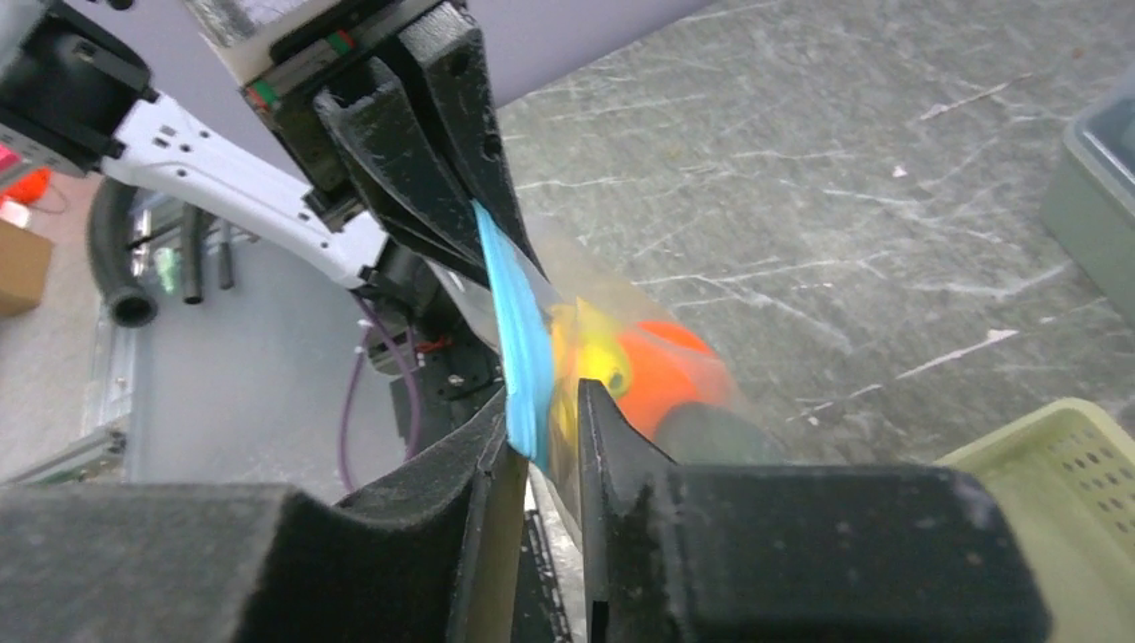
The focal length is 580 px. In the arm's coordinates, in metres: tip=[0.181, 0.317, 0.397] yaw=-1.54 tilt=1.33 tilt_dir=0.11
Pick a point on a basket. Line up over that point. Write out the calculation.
Basket: pixel (1054, 462)
Where the gripper would land: (719, 535)
Gap right in the picture: about 0.244 m
Gap up in the picture: about 0.040 m
Picture right, in the arm's axes = (cos(yaw), sin(yaw)) = (cos(-1.54), sin(-1.54)) = (0.031, -1.000)
Picture up, in the arm's axes = (-sin(yaw), cos(yaw)) = (1.000, 0.031)
Move = gap right * picture right + gap up * picture up = 0.244 * (0.031, -1.000) + 0.040 * (1.000, 0.031) = (0.048, -0.243) m
Target = tip + move = (0.181, 0.317) + (0.048, -0.243) = (0.229, 0.074) m
Distance to move = sqrt(0.048^2 + (-0.243)^2) = 0.248 m
Lined up before moving (within 0.02 m)? 0.248 >= 0.02, so no
